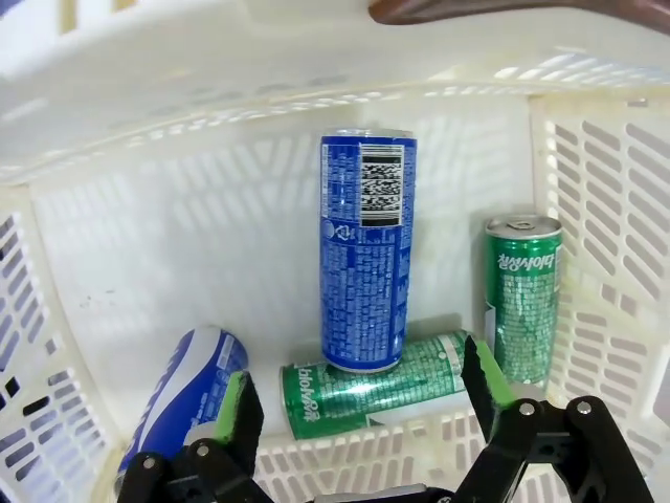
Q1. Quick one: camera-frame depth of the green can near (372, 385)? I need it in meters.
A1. 0.227 m

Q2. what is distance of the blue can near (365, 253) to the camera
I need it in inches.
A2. 7.6 in

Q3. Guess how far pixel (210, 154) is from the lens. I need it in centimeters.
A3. 21.4 cm

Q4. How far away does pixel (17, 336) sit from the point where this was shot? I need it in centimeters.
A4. 18.0 cm

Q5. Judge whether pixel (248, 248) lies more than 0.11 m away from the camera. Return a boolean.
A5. True

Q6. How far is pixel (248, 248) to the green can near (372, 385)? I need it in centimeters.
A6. 11.5 cm

